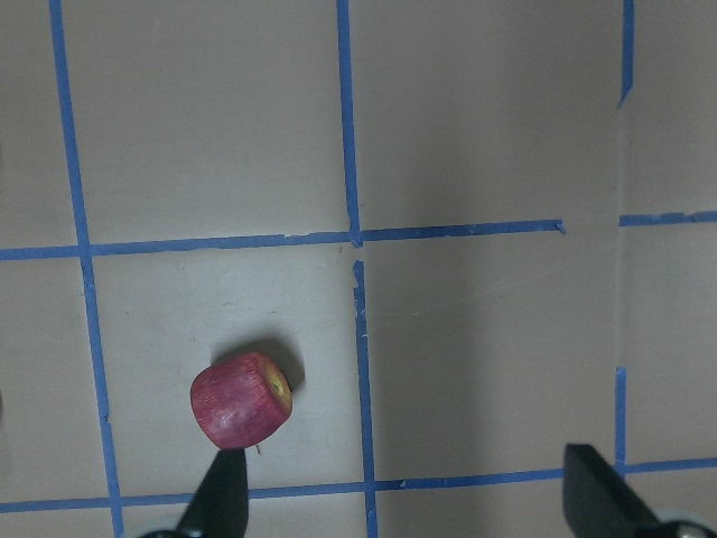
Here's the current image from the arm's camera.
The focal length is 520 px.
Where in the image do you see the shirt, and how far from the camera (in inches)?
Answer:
can't see any shirt
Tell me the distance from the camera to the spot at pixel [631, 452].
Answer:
19.2 in
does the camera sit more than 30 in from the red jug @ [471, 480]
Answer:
not in this picture
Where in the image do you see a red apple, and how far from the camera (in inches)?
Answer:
[241, 399], 16.6 in
